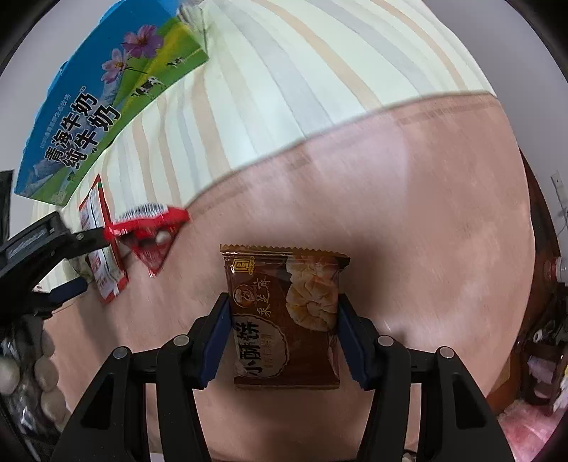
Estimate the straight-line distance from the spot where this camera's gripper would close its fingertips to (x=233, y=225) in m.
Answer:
0.056

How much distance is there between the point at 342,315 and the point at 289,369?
0.042m

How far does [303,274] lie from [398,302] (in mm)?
61

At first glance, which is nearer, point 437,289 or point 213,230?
point 437,289

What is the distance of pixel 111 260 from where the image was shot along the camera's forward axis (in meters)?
0.169

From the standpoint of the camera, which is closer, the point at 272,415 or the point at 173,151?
the point at 272,415

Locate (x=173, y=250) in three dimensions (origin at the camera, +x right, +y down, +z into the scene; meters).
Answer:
(-0.081, 0.007, 0.150)

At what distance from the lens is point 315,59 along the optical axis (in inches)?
4.53

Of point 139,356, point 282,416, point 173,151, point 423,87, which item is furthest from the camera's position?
point 173,151

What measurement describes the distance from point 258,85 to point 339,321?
0.159m

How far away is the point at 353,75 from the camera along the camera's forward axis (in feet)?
0.361

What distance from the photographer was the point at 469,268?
0.310 feet

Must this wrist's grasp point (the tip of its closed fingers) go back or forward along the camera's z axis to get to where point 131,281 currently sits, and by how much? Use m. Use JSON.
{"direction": "forward", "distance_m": 0.036}

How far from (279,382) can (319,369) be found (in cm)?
2.3

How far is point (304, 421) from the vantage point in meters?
0.116

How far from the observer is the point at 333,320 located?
9.9 centimetres

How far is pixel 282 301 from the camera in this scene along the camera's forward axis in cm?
9.9

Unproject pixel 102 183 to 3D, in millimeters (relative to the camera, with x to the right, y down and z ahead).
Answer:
(-207, -66, 182)

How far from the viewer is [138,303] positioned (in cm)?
16.1

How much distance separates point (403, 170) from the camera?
0.355 feet

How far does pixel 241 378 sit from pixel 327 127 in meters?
0.157

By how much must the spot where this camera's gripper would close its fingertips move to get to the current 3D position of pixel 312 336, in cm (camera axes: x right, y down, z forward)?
(1.4, 1.0, -2.9)

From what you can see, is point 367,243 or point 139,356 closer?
point 139,356

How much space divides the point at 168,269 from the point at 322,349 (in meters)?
0.124

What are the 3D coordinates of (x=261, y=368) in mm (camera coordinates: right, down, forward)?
(-12, 69, 105)

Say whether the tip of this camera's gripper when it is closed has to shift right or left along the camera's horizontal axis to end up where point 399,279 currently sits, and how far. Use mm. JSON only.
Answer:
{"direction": "right", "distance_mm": 64}

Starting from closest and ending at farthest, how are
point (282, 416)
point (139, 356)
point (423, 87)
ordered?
point (139, 356) < point (423, 87) < point (282, 416)
